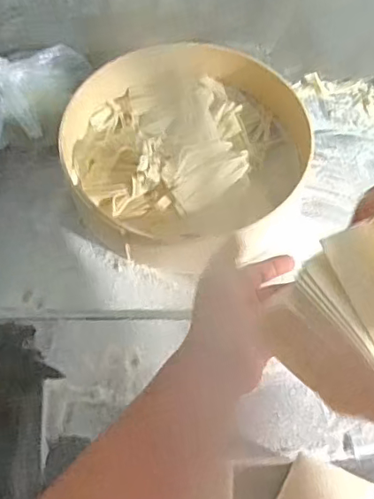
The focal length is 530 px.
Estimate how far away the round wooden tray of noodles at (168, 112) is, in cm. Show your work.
Edge pixels: (59, 140), (312, 140)
True size ~ 30.8 cm
Size in pixels = 312 - 59 = 253 px
Depth = focal length * true size / size in pixels = 530 * 30.8 / 253 = 64.5 cm
